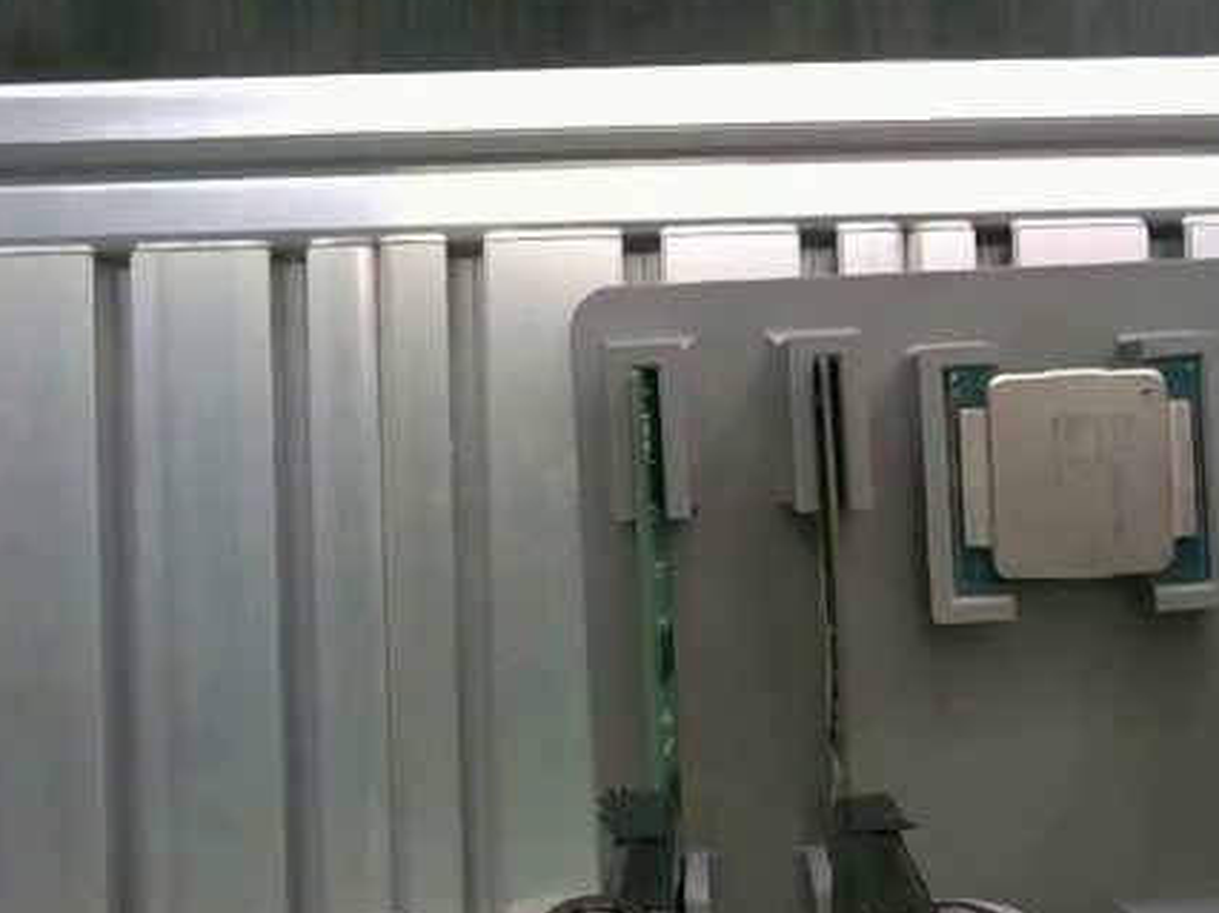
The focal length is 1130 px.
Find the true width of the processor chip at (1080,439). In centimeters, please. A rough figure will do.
I'd estimate 4 centimeters.

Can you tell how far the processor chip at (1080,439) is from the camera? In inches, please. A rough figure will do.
Somewhere near 9 inches.

